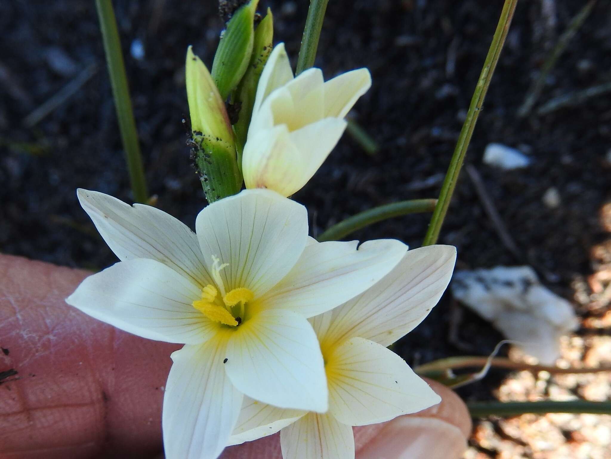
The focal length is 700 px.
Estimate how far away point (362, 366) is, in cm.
8.0
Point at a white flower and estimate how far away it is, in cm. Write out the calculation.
Pixel: (296, 122)
Opposite edges: (257, 187), (359, 68)
Span in the image = sqrt((359 - 257)^2 + (187 - 68)^2) = 157 px
Real span: about 1.6 cm
Distance from the camera = focal length * real span / span in the image = 700 * 1.6 / 157 = 7.1 cm
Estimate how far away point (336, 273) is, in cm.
7.6
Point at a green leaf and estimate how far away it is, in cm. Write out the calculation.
Pixel: (253, 80)
Opposite edges: (238, 166), (270, 9)
Span in the image = sqrt((270 - 238)^2 + (166 - 9)^2) = 160 px
Real span: about 1.8 cm
Distance from the camera = focal length * real span / span in the image = 700 * 1.8 / 160 = 7.9 cm
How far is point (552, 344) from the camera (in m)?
0.14
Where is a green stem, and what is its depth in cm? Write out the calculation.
Pixel: (376, 217)
Opposite edges: (319, 235), (436, 200)
Span in the image = sqrt((436 - 319)^2 + (235 - 200)^2) = 122 px
Real span: about 1.7 cm
Distance from the camera = focal length * real span / span in the image = 700 * 1.7 / 122 = 9.8 cm
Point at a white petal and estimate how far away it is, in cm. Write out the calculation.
Pixel: (333, 275)
Opposite edges: (257, 304), (405, 245)
Span in the image = sqrt((405 - 257)^2 + (304 - 245)^2) = 159 px
Real span: about 1.7 cm
Distance from the camera = focal length * real span / span in the image = 700 * 1.7 / 159 = 7.5 cm
